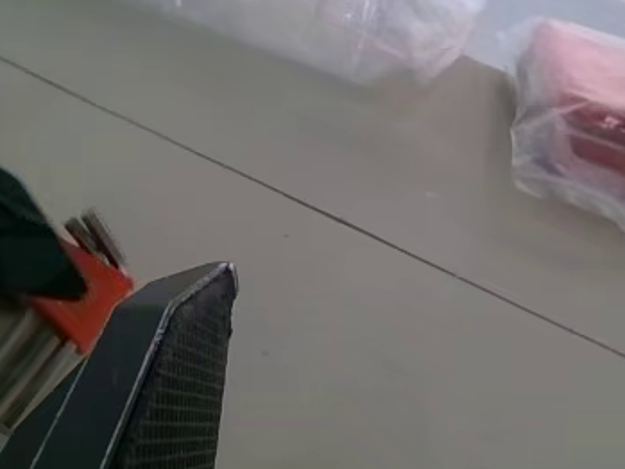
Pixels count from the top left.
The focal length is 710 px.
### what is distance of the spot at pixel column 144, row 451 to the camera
64 millimeters

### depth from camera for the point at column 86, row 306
204 millimeters

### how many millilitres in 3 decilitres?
300 millilitres

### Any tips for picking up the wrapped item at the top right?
Grip it gently around its body rather than by the loose plastic, which could slip or tear.

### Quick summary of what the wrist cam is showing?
A plain greyish surface with a thin dark line across it, plastic-wrapped items along the top, a dark gripper finger at the lower left, and an orange-red object with metallic-looking rods beside it.

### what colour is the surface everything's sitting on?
Greyish beige

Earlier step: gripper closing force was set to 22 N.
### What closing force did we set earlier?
22 N

